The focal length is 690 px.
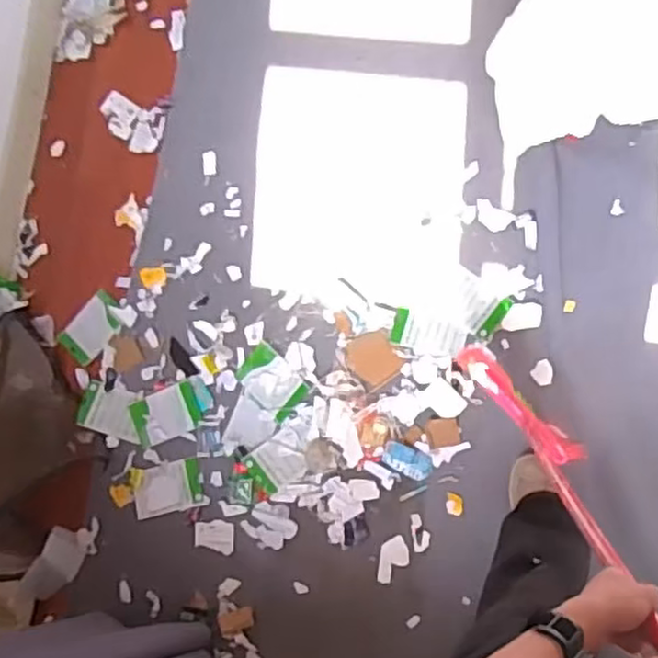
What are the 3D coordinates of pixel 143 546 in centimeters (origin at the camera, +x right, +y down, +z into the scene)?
(-45.3, 56.8, 175.8)

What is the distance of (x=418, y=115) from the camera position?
1811 millimetres

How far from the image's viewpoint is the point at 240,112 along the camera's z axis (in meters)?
1.92

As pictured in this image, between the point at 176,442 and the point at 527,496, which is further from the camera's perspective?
the point at 176,442

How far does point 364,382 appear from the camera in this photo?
1.65 m

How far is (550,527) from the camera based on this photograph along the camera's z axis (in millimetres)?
1213

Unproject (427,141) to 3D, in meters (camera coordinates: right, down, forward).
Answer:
(0.258, -0.427, 1.786)

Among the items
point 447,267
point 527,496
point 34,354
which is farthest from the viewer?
point 34,354

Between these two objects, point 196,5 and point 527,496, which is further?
point 196,5

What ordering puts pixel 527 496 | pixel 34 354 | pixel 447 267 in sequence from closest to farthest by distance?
pixel 527 496 → pixel 447 267 → pixel 34 354

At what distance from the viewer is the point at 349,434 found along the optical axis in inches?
63.84

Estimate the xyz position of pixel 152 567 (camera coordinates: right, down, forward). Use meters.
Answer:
(-0.431, 0.616, 1.733)

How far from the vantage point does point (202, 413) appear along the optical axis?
1.76 metres

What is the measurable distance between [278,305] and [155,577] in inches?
29.15

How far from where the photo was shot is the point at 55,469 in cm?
178.0

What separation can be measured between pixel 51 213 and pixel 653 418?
1.63 metres

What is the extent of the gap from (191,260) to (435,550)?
3.097 feet

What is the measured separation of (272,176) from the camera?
186.4 cm

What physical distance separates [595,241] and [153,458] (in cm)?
118.3

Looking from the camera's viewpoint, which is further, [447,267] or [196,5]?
[196,5]

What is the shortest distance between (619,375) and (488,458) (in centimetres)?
34.9

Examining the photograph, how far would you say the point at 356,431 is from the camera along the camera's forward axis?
161.8 centimetres

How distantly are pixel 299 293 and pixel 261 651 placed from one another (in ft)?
2.84
